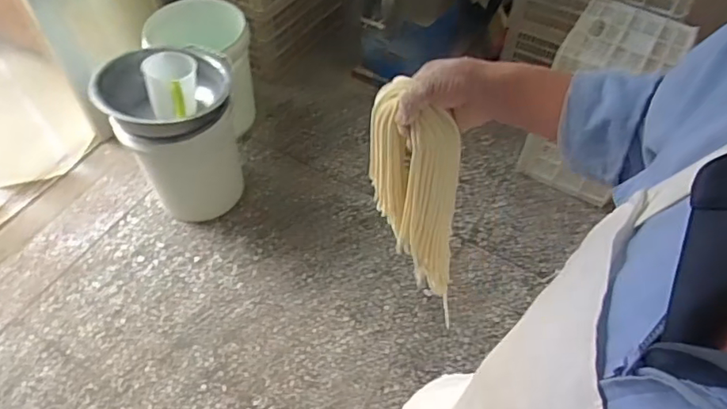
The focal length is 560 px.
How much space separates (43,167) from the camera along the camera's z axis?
184.0cm

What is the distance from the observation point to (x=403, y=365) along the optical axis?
1448 mm

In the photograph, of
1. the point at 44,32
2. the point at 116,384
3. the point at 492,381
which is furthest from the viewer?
the point at 44,32

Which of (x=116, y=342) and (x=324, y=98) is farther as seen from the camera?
(x=324, y=98)

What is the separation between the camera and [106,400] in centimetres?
138.7

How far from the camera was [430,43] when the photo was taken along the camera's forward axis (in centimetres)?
206.5

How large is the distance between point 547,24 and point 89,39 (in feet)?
4.996

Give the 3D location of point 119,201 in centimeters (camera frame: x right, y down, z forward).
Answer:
(-77.3, -0.9, 177.0)

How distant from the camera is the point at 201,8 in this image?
1.841 meters

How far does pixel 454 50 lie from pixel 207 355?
1.496 meters

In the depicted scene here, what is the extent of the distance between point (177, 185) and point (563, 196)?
1200 millimetres

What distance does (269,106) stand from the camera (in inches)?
80.73

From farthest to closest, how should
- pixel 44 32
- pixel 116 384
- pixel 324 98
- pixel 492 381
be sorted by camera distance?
pixel 324 98, pixel 44 32, pixel 116 384, pixel 492 381

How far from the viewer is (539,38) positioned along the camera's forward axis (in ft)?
6.284

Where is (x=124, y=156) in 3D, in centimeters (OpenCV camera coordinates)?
(-80.6, -16.2, 188.1)

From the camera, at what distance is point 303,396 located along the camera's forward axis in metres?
1.396

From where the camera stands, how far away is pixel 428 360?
145.5 centimetres

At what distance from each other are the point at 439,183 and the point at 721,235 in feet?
1.402

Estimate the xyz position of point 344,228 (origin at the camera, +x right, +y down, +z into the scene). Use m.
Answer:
(-0.058, 0.075, 1.728)

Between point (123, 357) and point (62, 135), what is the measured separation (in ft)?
2.733

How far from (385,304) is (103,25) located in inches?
51.37

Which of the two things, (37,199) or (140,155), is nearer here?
(140,155)

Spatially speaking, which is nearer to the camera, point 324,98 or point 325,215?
point 325,215
